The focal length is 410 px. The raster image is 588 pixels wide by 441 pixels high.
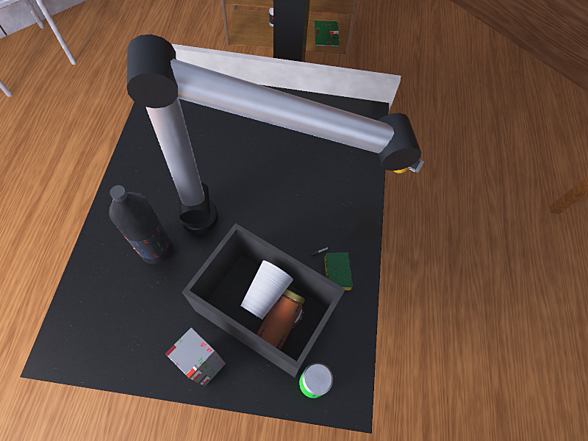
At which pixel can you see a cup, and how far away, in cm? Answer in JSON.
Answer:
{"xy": [265, 289], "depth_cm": 91.7}

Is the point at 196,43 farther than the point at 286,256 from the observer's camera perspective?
Yes

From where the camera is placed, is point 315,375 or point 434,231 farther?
point 434,231

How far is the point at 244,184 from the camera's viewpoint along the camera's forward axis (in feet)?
4.00

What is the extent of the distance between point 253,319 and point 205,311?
154 millimetres

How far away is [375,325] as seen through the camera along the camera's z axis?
3.452ft

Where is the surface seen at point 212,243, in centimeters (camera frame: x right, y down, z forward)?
(-22.6, 6.4, 113.2)

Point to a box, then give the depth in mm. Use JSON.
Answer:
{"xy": [195, 357], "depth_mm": 804}

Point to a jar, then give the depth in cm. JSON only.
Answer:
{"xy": [281, 319], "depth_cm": 94.3}

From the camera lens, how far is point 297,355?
1008 mm

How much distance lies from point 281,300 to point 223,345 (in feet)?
0.65

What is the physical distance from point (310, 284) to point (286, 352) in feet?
0.59

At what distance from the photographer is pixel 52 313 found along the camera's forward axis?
1030 millimetres

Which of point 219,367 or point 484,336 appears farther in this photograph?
point 484,336

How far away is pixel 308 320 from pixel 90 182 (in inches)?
58.27

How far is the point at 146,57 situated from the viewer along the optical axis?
0.64 metres

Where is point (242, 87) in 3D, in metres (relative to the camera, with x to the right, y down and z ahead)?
(-0.087, -0.228, 0.700)

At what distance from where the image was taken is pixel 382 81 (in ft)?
4.28

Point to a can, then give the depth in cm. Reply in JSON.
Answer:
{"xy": [316, 380], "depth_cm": 87.3}

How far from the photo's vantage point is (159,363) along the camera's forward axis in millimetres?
989

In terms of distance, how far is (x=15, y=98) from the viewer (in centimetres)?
221.5
